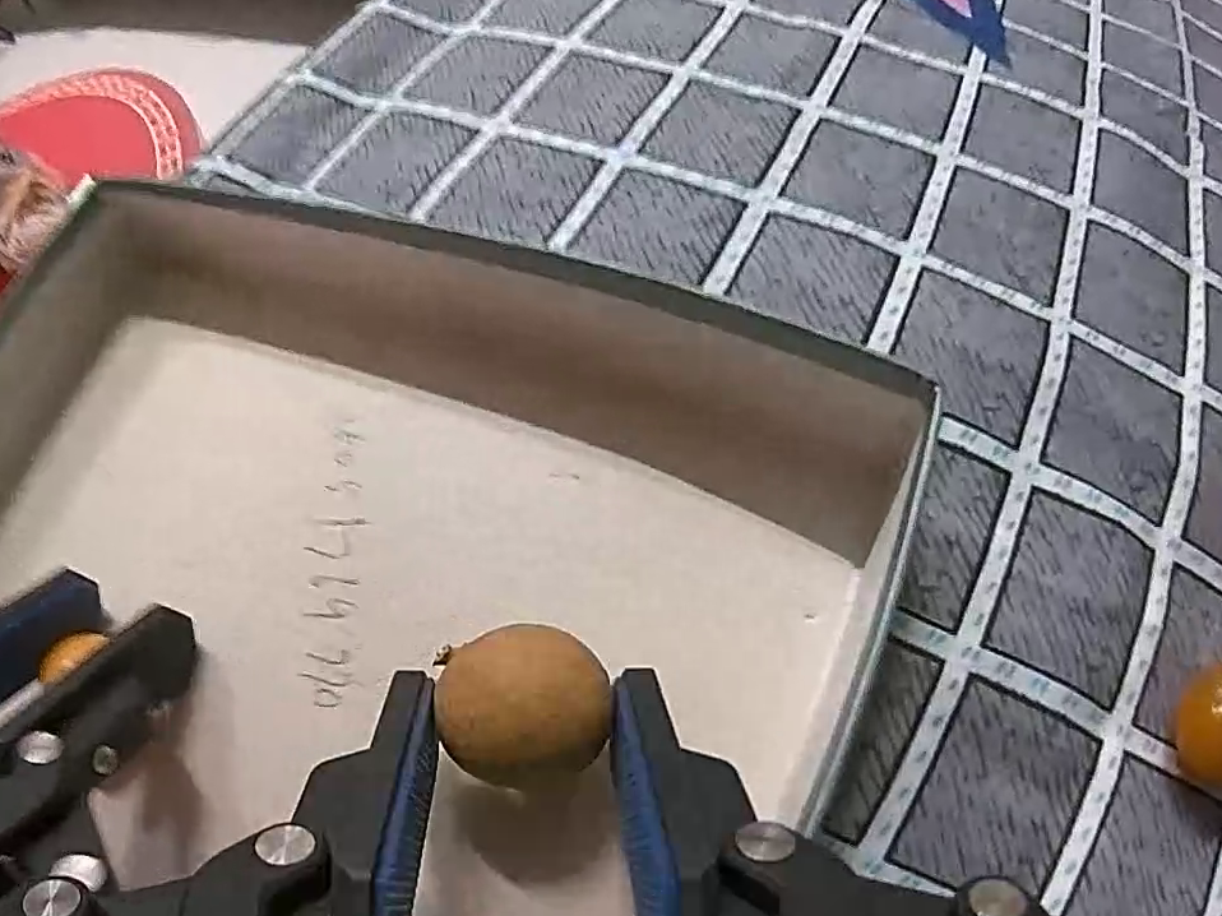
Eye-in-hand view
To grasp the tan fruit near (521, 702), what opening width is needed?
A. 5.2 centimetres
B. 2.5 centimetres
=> B. 2.5 centimetres
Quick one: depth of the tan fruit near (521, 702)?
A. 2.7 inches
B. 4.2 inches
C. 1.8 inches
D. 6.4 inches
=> B. 4.2 inches
